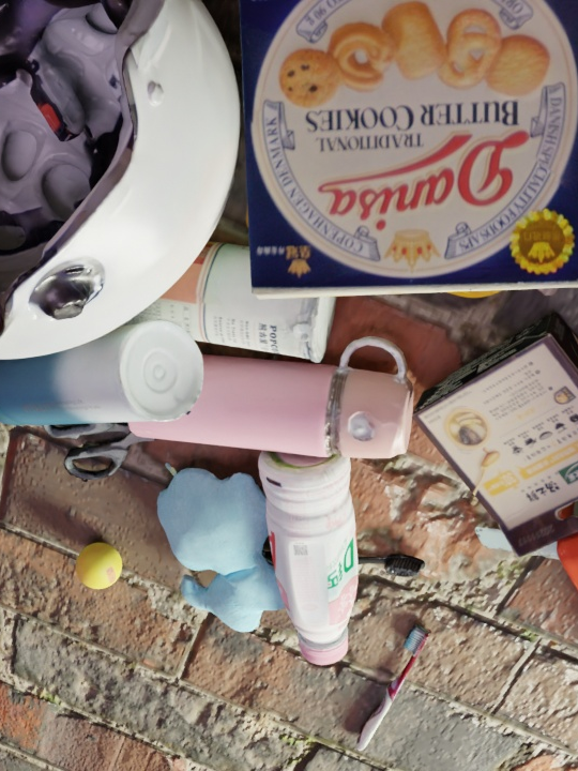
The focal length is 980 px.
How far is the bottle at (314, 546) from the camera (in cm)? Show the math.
Edges: (303, 456), (322, 666)
True span parallel to the image plane ≈ 16.3 cm
Apparent span = √((322 − 303)² + (666 − 456)²) = 211 px
Distance = focal length × true span ÷ apparent span = 980 × 16.3 ÷ 211 = 75.7 cm
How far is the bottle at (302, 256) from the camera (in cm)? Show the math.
Edges: (248, 254), (554, 292)
True span parallel to the image plane ≈ 18.6 cm
Apparent span = √((554 − 248)² + (292 − 254)²) = 308 px
Distance = focal length × true span ÷ apparent span = 980 × 18.6 ÷ 308 = 59.2 cm
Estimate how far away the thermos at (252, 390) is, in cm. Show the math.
Edges: (128, 424), (411, 422)
True span parallel to the image plane ≈ 20.0 cm
Apparent span = √((411 − 128)² + (424 − 422)²) = 283 px
Distance = focal length × true span ÷ apparent span = 980 × 20.0 ÷ 283 = 69.3 cm
